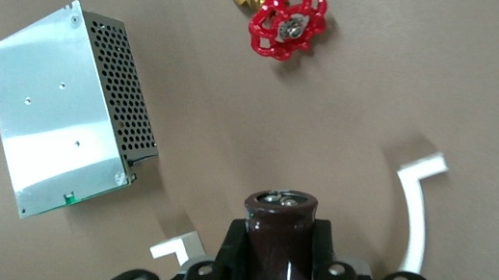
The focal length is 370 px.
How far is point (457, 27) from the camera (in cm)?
22.2
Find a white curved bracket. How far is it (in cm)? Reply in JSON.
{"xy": [423, 167], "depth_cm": 20.5}
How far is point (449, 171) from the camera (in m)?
0.22
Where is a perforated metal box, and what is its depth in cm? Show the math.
Position in the image: (70, 109)
Endpoints: (44, 18), (92, 195)
Size in the image = sqrt((92 - 44)^2 + (195 - 18)^2) = 183 px
Actual size: about 12.8 cm
Distance = focal length * actual size / size in the image = 370 * 12.8 / 183 = 25.9 cm
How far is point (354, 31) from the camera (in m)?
0.24
